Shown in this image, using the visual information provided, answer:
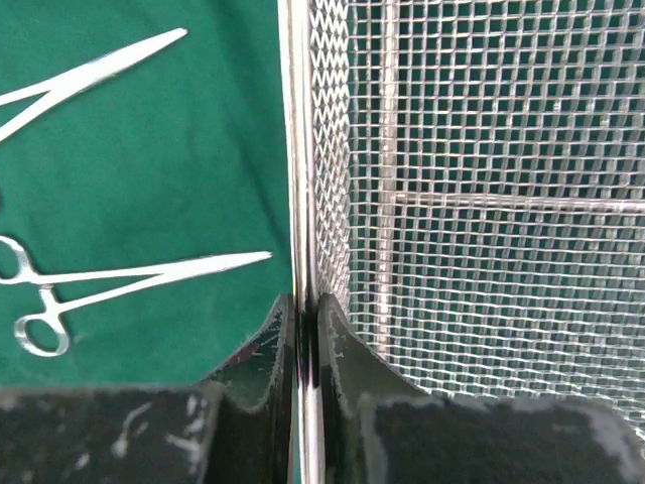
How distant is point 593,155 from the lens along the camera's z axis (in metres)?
0.155

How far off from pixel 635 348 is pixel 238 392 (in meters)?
0.178

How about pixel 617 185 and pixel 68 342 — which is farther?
pixel 68 342

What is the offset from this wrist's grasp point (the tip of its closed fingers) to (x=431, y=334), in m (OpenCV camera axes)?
(0.053, 0.019, 0.044)

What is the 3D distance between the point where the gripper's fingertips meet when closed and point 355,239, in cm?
4.5

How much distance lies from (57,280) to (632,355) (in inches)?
10.71

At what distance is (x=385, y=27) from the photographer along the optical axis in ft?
0.503

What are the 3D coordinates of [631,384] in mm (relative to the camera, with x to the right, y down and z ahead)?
(131, 60, 182)

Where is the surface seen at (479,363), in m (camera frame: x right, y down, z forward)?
(0.070, 0.054, 0.194)

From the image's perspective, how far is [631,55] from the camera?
5.57 inches

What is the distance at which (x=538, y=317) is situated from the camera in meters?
0.180

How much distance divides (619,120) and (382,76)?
8.3cm

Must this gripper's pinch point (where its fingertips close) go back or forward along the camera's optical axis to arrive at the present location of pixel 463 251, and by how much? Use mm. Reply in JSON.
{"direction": "forward", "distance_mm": 28}

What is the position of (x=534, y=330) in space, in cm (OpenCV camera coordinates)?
(9.0, 3.7, 18.3)

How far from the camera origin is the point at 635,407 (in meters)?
0.185

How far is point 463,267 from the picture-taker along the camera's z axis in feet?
0.589

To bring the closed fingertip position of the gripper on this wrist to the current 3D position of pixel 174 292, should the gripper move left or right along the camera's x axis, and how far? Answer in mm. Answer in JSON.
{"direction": "left", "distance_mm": 69}

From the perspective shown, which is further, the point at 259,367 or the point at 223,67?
the point at 223,67

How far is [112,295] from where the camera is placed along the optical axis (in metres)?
0.223

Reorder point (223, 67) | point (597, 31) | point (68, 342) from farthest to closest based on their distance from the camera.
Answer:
point (68, 342) → point (223, 67) → point (597, 31)

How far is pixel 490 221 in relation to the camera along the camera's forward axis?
171 mm

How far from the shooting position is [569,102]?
0.492ft

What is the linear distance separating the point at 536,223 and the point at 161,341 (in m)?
0.187

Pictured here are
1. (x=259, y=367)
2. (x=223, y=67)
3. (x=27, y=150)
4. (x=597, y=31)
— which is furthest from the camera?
(x=27, y=150)

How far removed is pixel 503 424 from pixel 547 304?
0.166 metres

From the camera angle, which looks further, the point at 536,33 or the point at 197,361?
the point at 197,361

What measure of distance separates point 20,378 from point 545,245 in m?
0.295
